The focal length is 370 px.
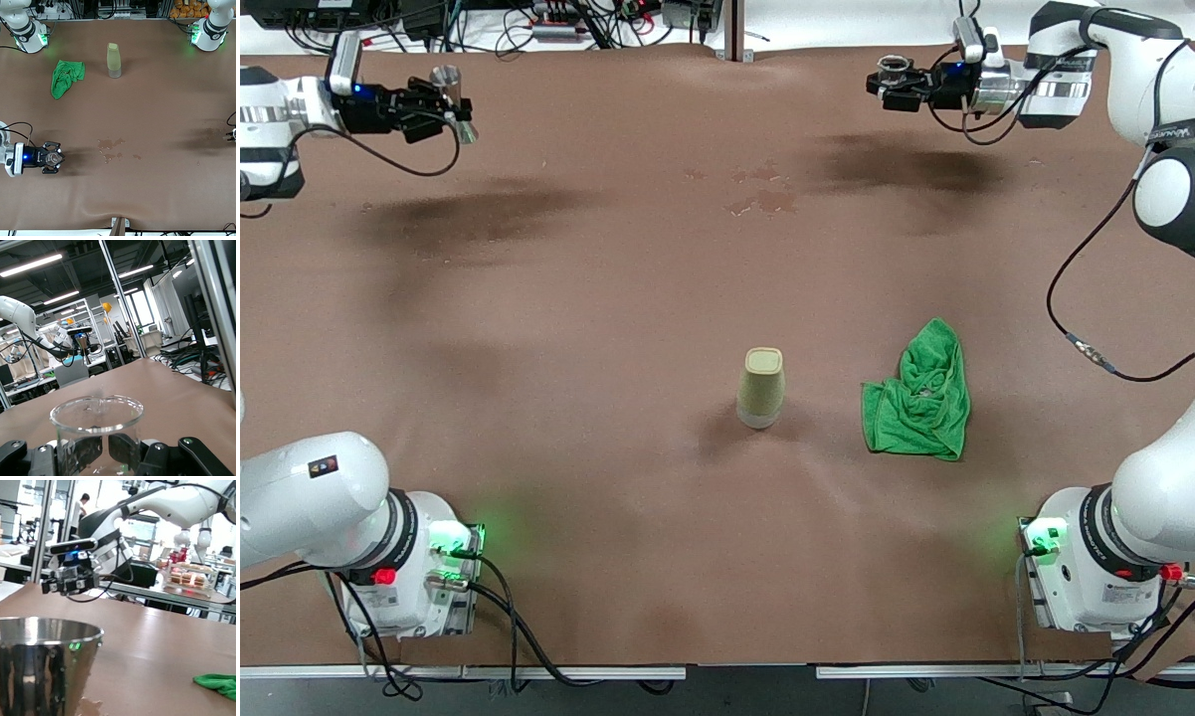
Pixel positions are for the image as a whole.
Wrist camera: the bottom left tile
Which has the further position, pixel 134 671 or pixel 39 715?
pixel 134 671

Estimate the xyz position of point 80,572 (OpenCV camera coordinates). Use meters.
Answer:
(-0.083, -0.054, 0.813)

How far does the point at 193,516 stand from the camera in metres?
0.803

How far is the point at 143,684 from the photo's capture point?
85.7 centimetres

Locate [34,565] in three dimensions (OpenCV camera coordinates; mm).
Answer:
(-416, -162, 1807)

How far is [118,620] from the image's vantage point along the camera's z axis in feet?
4.691

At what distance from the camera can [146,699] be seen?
78.0cm

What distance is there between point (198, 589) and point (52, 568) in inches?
75.39

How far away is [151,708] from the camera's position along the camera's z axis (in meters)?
0.744

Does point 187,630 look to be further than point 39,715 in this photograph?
Yes

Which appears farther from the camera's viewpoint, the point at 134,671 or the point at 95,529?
the point at 134,671

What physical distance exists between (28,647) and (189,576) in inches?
101.05

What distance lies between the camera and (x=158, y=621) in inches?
61.21

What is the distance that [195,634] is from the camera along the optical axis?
1465 mm

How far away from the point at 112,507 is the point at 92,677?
1.277ft

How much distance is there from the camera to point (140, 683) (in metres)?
0.859

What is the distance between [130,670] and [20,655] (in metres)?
0.850

